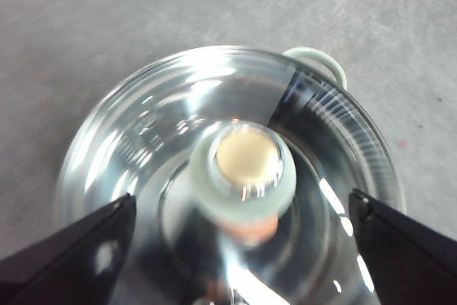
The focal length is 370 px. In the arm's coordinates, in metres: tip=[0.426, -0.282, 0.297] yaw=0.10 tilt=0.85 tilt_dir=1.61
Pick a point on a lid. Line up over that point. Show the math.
Lid: at (139, 144)
Going straight down, the gripper lands at: (226, 279)
Offset right in the image ≈ -0.075 m
Offset up in the image ≈ 0.094 m
Image right, in the arm's axes = (cos(yaw), sin(yaw)) = (cos(0.10), sin(0.10)) = (0.995, 0.100)
Image up, in the arm's axes = (-sin(yaw), cos(yaw)) = (-0.100, 0.995)
Move = offset right × image right + offset up × image up = -0.075 × (0.995, 0.100) + 0.094 × (-0.100, 0.995) = (-0.084, 0.086) m
Goal = tip + move = (0.426, -0.282) + (-0.084, 0.086) = (0.342, -0.196) m
Distance to move = √((-0.084)² + 0.086²) = 0.120 m
Lined up to begin with (within 0.02 m)? 0.120 ≥ 0.02, so no
